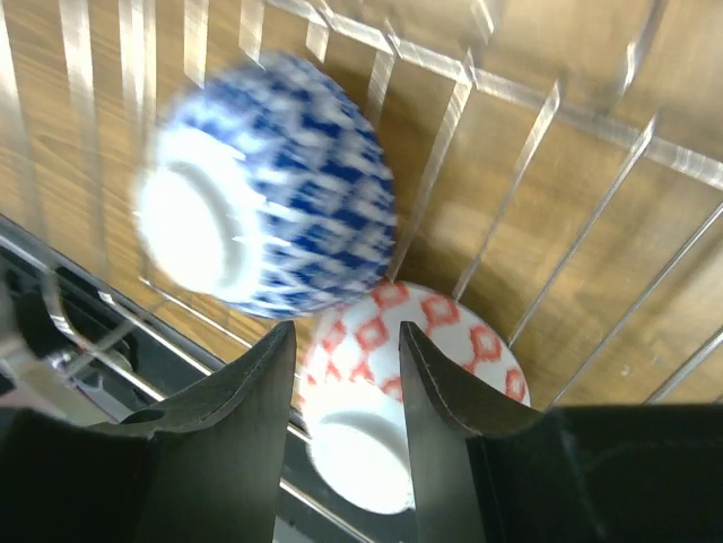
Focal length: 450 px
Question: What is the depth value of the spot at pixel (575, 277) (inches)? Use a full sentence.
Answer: In this image, the depth of the spot at pixel (575, 277) is roughly 7.6 inches.

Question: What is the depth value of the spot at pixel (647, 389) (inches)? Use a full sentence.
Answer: In this image, the depth of the spot at pixel (647, 389) is roughly 7.9 inches.

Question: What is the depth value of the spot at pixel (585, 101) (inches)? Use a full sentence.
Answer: In this image, the depth of the spot at pixel (585, 101) is roughly 6.4 inches.

